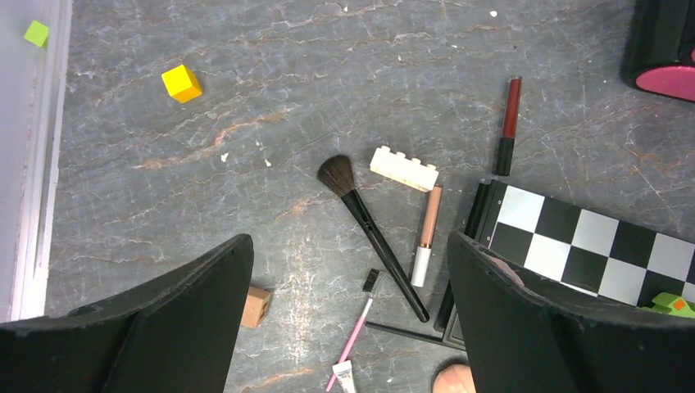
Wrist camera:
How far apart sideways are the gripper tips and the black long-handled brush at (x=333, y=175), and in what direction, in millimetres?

Left 16 mm

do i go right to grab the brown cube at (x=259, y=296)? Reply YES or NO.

NO

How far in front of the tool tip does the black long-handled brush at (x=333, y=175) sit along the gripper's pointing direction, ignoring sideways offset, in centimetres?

16.2 cm

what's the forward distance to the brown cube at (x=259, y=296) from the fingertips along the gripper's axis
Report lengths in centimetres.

6.3 cm

